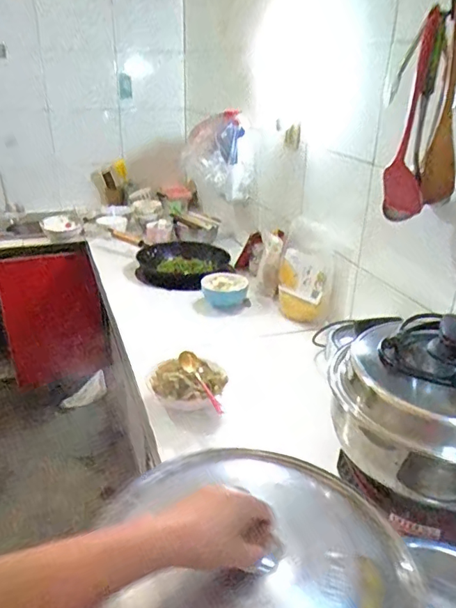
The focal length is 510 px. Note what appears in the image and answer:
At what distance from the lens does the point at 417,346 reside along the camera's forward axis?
2.588ft

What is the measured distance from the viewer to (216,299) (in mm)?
1513

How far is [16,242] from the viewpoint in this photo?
2.027 m

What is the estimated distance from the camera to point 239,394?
4.913 feet

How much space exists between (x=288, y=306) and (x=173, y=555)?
3.554 ft

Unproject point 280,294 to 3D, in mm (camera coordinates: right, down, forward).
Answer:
(155, -26, 1500)

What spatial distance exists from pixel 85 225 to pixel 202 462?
1.554 meters

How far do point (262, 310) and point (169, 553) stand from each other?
1089 mm

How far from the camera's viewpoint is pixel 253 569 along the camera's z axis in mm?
506

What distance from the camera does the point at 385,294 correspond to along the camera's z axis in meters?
1.257

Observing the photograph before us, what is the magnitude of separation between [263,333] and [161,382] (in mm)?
501

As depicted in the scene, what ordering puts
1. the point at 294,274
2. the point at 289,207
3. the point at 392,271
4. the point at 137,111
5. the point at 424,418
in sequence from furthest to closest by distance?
the point at 137,111 → the point at 289,207 → the point at 294,274 → the point at 392,271 → the point at 424,418

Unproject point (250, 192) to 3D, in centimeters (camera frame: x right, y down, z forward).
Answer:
(8.1, -40.5, 187.2)

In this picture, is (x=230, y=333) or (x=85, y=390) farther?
(x=85, y=390)

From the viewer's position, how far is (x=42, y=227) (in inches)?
82.48

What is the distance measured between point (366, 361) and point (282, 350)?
2.027 ft

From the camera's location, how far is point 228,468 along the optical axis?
0.736 meters

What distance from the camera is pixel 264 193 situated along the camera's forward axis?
71.71 inches

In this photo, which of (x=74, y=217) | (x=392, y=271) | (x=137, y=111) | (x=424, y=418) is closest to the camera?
(x=424, y=418)

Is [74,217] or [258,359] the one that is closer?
[258,359]

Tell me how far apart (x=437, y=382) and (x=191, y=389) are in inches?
18.89

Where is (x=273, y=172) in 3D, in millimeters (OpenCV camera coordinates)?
(154, -449, 1764)

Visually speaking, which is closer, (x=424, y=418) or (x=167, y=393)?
(x=424, y=418)
